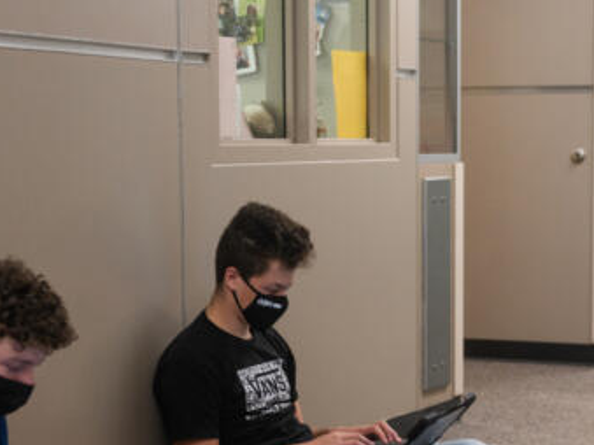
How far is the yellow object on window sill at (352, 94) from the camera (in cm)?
457.4
